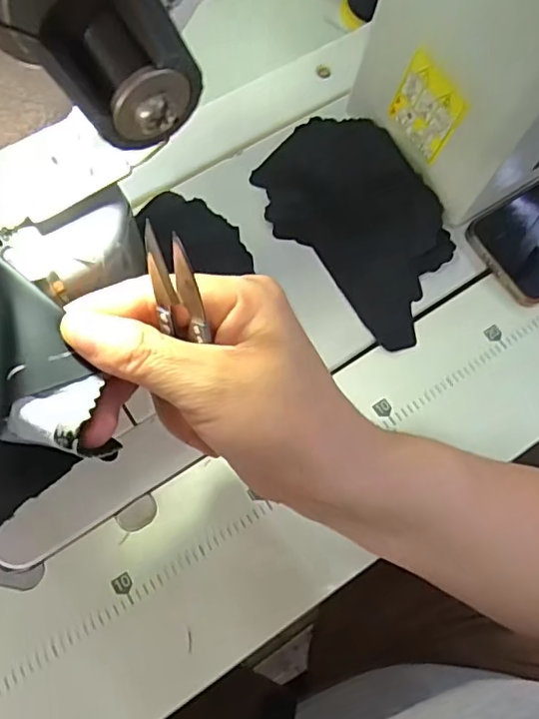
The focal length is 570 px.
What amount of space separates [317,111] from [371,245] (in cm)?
12.4

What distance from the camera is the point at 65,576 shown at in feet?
1.151

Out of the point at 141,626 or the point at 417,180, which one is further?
the point at 417,180

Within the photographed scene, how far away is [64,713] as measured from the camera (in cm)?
32.5

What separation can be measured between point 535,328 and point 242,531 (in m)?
0.250

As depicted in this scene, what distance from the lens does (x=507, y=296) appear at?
41.7 cm

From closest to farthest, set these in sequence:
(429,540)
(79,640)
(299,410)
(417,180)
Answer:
(299,410) → (429,540) → (79,640) → (417,180)

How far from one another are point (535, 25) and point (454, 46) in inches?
2.28

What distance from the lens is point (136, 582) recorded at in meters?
0.348

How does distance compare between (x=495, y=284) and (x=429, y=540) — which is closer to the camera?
(x=429, y=540)

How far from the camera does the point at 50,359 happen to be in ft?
0.677

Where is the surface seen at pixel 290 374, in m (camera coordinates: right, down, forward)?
(0.008, 0.006, 0.205)

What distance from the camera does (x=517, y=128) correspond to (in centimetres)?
32.4

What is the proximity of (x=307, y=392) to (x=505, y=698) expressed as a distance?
0.144 meters

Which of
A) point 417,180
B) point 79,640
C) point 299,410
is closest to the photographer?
point 299,410

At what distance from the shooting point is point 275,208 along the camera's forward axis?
0.417 metres

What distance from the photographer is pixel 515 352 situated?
0.404 meters

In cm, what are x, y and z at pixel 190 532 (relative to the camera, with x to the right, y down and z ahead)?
(-5.0, 10.8, 35.9)

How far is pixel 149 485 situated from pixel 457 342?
234 millimetres

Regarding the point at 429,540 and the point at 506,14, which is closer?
the point at 429,540

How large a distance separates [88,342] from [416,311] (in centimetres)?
27.1

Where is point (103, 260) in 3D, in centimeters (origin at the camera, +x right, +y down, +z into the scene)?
(-6.4, -3.8, 22.1)

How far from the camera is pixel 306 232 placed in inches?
16.29
